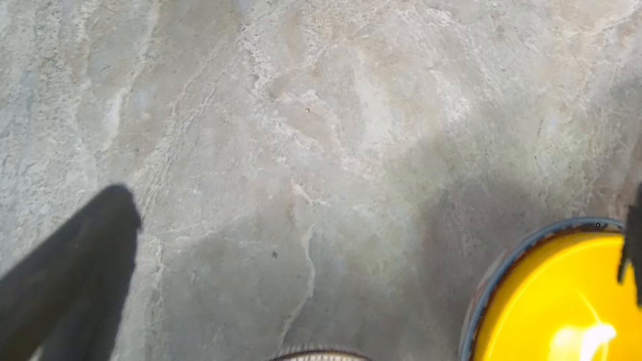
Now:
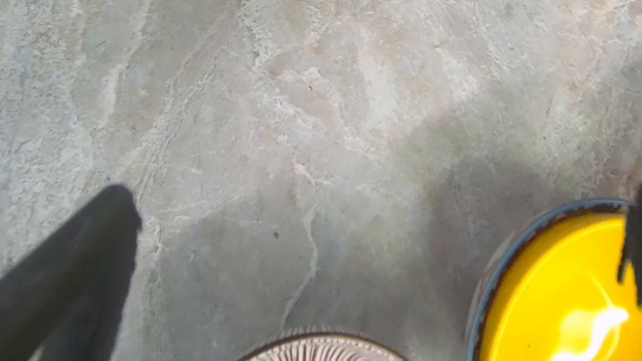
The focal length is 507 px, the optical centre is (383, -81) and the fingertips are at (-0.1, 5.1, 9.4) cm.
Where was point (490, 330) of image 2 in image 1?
[481, 347]
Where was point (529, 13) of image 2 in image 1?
[520, 36]
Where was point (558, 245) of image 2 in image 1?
[547, 263]
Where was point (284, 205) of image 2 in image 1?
[282, 225]
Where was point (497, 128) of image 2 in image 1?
[489, 149]
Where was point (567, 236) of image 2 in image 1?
[556, 254]
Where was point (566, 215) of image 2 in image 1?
[554, 234]
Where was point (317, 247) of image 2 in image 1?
[315, 267]
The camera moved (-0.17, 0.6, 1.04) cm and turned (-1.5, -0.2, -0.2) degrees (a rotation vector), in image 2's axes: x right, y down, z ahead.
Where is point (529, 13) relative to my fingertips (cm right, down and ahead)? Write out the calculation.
Match in image 1: (520, 36)
Lens distortion: small, but non-square pixels can throw off triangulation
Depth by eye ≈ 28.0 cm
Right of the camera ≈ 8.1 cm
Down from the camera ≈ 4.9 cm
Offset = (right, down, depth) - fingertips = (8.1, 4.9, 28.0) - (-0.1, 5.1, 9.4) = (8.2, -0.2, 18.6) cm
Would closing now pinch that exact spot? no
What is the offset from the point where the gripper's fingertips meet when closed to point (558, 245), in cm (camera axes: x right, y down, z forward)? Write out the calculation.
Match in image 1: (547, 263)
Lens distortion: small
Without the rotation = (547, 263) rotated by (1.5, 0.2, 0.2) degrees = (545, 245)
Disparity in x = 545 - 558 = -13 px
Pixels from centre = 545 - 383 = 162 px
Depth = (focal length * move right - pixels from centre * move ahead) / disparity = (507 * (-0.17) - 162 * 1.04) / (-13) = (-86.19 - 168.48) / (-13) = -254.67 / (-13) = 19.6 cm
Right of the camera ≈ 6.8 cm
Down from the camera ≈ 11.8 cm
Offset = (right, down, depth) - fingertips = (6.8, 11.8, 19.6) - (-0.1, 5.1, 9.4) = (6.9, 6.7, 10.2) cm
Would closing now pinch that exact spot? no
